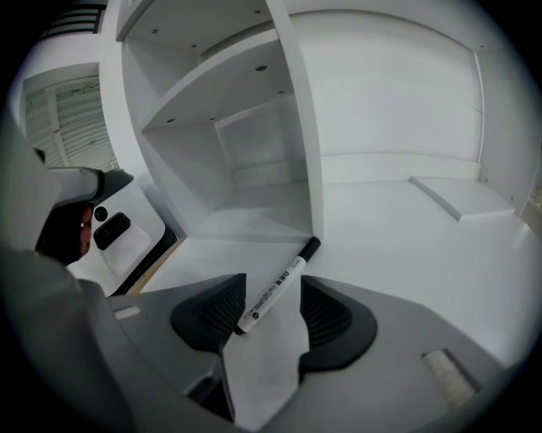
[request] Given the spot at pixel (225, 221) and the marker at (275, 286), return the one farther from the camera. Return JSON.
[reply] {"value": "spot at pixel (225, 221)"}
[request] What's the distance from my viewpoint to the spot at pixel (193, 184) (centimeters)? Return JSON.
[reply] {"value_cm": 26.9}
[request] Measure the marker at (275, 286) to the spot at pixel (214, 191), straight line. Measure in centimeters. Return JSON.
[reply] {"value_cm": 30.3}
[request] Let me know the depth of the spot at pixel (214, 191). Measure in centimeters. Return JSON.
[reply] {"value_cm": 33.6}
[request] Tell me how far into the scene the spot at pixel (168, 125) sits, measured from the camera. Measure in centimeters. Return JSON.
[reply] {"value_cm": 18.0}
